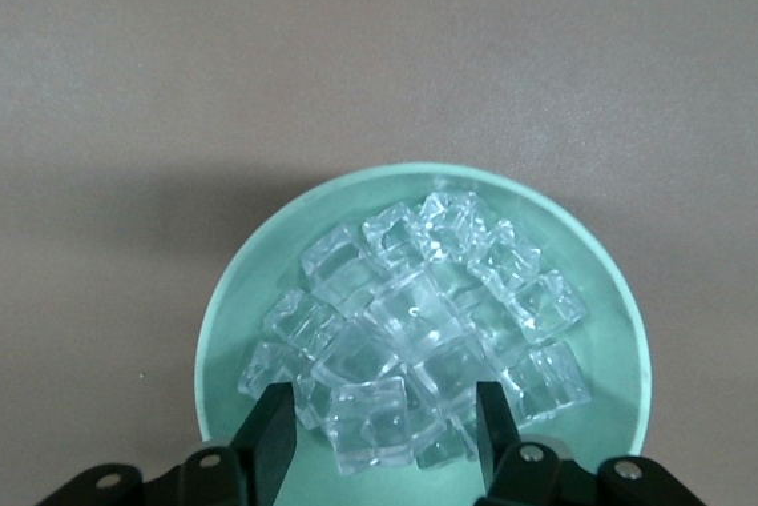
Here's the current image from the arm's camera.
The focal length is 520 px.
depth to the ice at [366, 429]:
0.174m
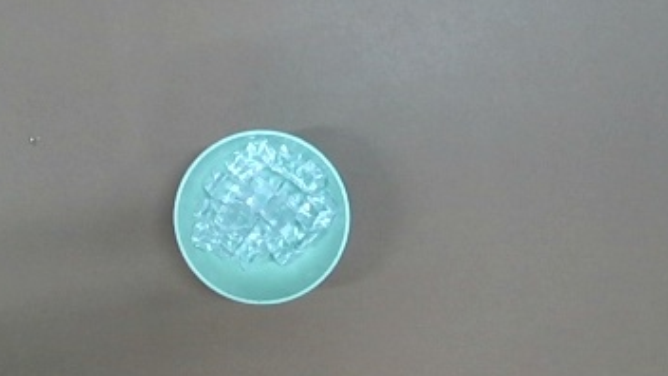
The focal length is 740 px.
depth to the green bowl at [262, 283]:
0.584m
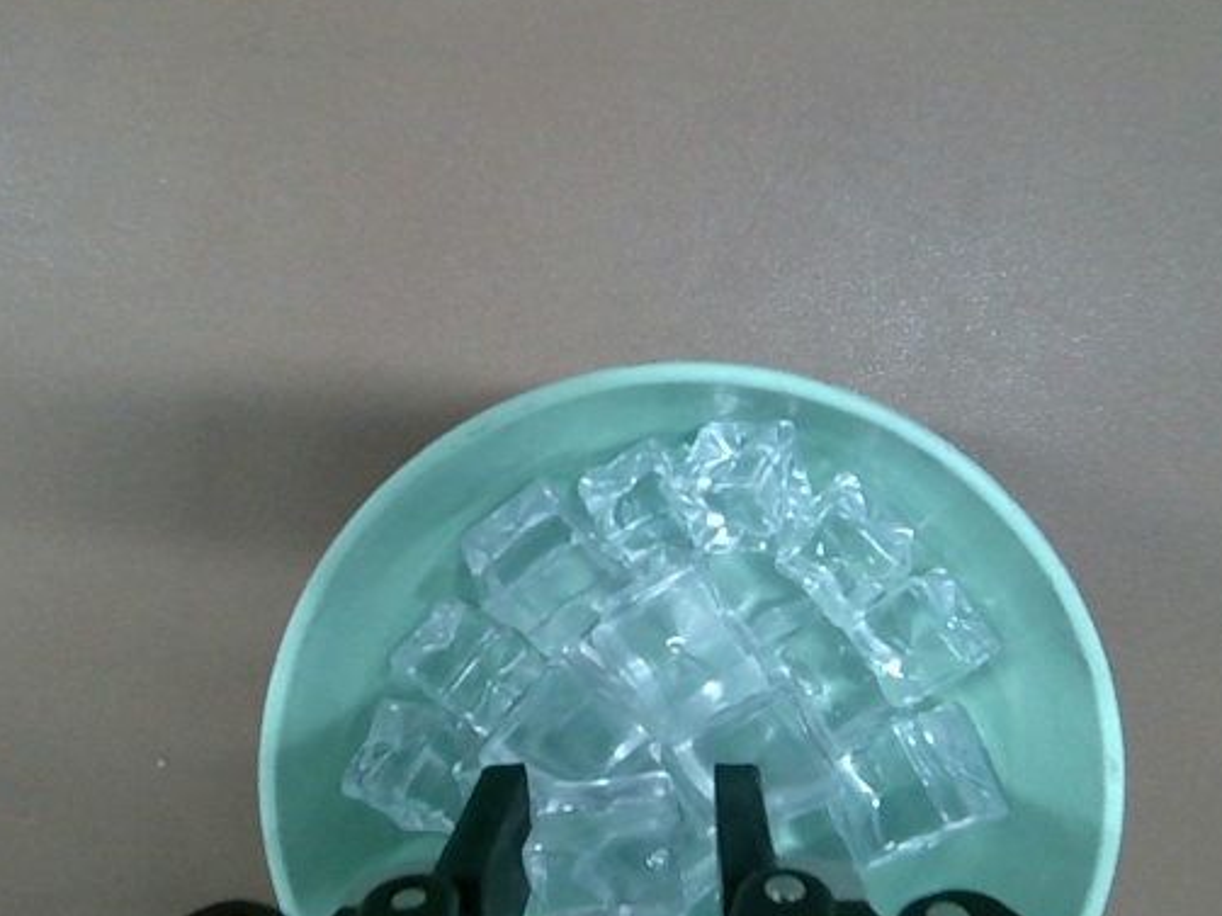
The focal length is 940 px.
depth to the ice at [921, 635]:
0.164m
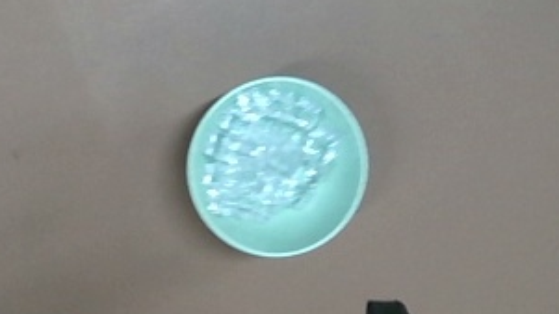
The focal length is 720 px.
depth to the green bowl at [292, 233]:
0.555m
